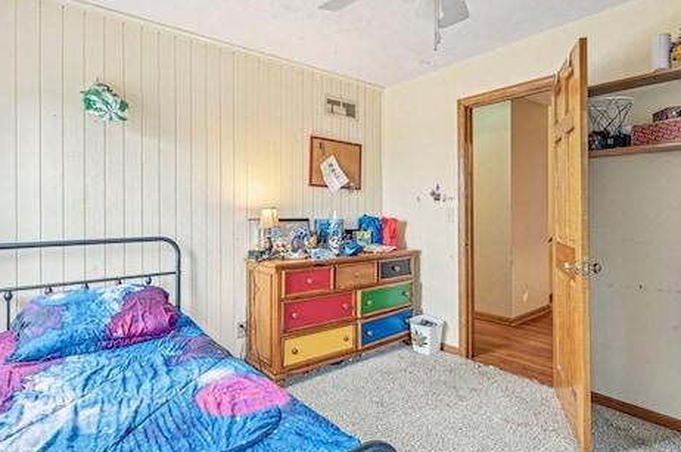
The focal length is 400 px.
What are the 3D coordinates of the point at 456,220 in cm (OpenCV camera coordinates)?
(102, -6, 352)

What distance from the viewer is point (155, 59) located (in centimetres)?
268

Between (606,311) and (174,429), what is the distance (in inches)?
104

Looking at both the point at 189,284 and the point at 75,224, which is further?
the point at 189,284

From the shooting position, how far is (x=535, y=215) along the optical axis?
15.7ft

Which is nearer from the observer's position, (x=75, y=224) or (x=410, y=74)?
(x=75, y=224)

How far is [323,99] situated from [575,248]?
2.44 metres

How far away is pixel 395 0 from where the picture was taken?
2324 mm

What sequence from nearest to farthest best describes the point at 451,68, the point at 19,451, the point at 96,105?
the point at 19,451 < the point at 96,105 < the point at 451,68

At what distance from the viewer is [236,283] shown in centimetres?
313

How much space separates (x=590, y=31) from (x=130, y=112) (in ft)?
10.3

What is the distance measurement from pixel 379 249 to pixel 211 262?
4.90 feet

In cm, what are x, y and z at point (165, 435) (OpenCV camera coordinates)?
(-54, 64, 127)

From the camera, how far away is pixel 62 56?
235 cm

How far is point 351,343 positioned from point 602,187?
214cm

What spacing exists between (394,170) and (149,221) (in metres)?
2.35

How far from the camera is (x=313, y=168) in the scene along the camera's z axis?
3561 mm

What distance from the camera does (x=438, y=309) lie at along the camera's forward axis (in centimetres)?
373

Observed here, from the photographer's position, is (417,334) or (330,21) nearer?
(330,21)

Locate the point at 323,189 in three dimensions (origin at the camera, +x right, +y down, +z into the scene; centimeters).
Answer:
(-16, -35, 366)

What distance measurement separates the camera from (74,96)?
2402mm

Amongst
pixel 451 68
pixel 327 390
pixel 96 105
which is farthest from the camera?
pixel 451 68

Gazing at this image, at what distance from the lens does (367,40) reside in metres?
2.91
